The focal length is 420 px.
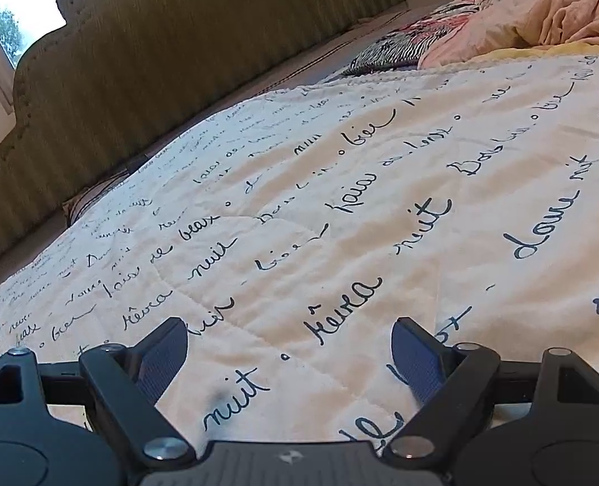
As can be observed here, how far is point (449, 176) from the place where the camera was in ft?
0.709

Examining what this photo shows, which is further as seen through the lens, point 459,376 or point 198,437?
point 198,437

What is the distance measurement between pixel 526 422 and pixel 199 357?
0.162m

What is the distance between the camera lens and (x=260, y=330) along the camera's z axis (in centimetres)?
19.1

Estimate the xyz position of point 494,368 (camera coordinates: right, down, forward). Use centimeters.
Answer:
(4.2, 2.7, 8.0)

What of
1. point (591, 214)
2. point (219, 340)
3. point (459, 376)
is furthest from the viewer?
point (219, 340)

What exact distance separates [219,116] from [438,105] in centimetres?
51.9

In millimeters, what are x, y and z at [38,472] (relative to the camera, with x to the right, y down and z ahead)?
(-38, 34, 46)

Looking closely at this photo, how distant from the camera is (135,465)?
5.5cm

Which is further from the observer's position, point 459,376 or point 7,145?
point 7,145

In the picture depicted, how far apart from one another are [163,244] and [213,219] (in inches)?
1.96

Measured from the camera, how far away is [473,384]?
7.4cm

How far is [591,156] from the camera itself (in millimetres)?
168

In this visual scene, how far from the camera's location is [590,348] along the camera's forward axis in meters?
0.099

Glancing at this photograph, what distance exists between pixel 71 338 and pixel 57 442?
0.258 metres

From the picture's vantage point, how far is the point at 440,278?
164 mm

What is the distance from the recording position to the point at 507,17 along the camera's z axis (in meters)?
0.453

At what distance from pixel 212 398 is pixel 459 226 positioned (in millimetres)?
133

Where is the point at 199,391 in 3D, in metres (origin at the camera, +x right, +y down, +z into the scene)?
(-0.044, 0.066, 0.174)

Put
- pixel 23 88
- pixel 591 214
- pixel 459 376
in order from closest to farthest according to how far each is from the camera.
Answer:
pixel 459 376 < pixel 591 214 < pixel 23 88

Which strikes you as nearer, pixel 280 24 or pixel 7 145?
pixel 7 145

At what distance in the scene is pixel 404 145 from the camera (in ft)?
0.908

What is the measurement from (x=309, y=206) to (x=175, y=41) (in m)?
1.342
